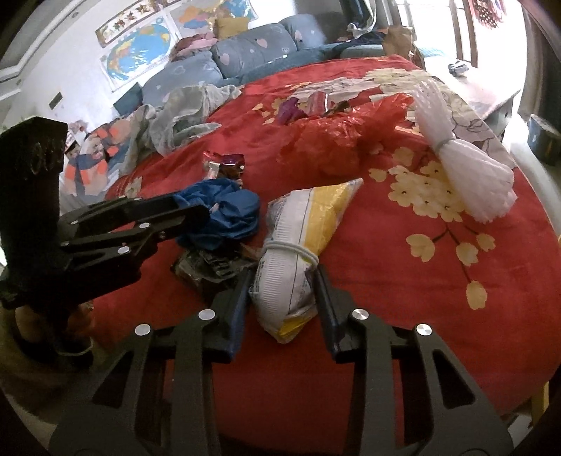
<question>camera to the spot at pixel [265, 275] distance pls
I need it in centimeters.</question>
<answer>10.0 centimeters</answer>
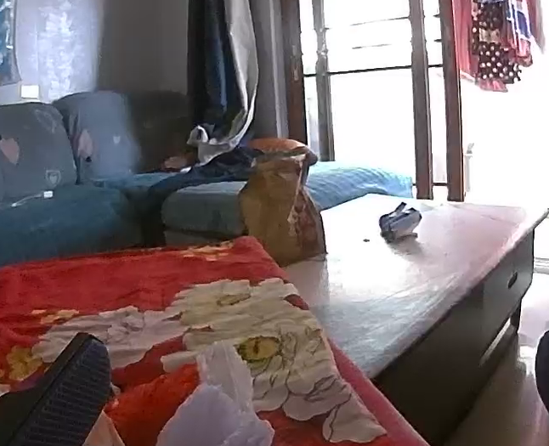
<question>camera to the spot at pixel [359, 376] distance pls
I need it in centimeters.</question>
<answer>44.2 centimeters</answer>
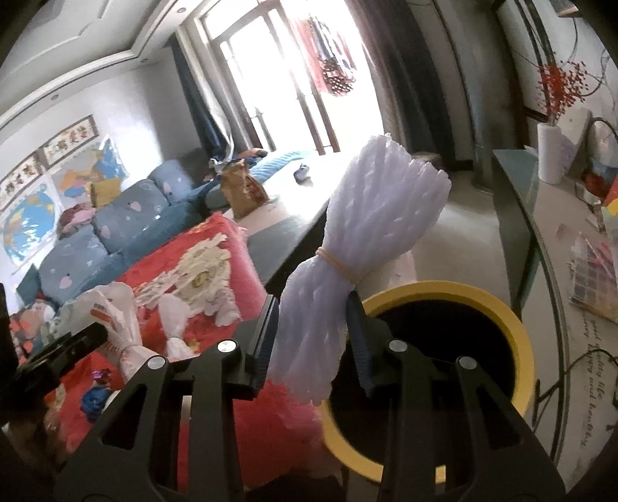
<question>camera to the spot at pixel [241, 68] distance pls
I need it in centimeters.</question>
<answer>215.8 centimeters</answer>
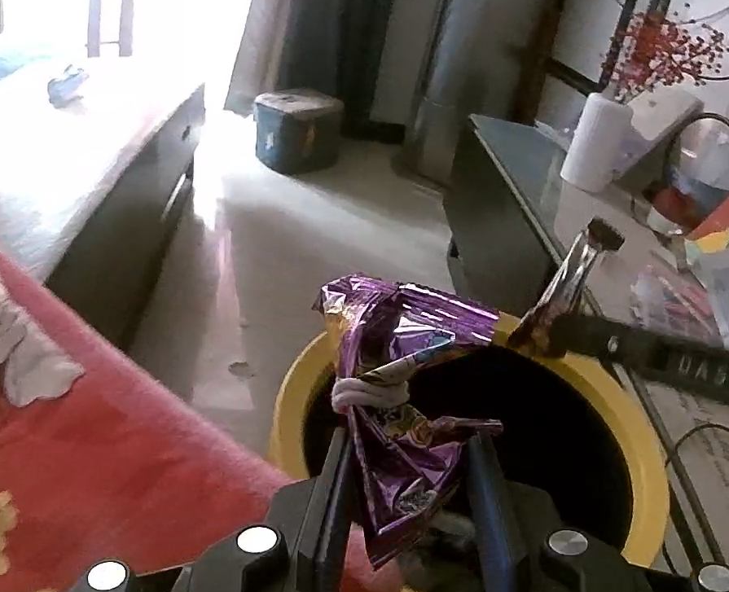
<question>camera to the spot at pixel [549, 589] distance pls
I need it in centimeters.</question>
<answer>6.4 centimeters</answer>
